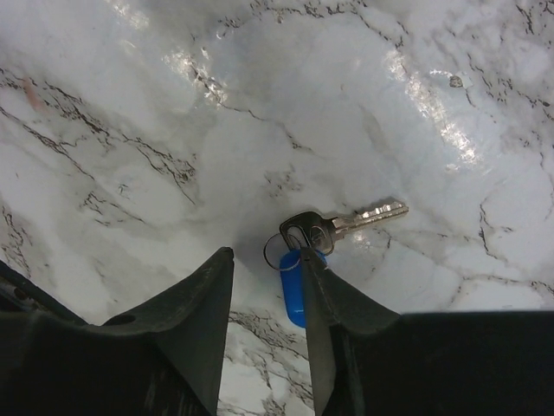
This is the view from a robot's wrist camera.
- Checking: how far is the point at (195, 282) from my camera right now, in centimetres?
- 10.1 cm
- Depth order question: does the point at (336, 147) come after the point at (123, 269) going away from the camera?
- no
- Order the point at (248, 234) and the point at (48, 283) by distance to the camera: which is closest?
- the point at (248, 234)
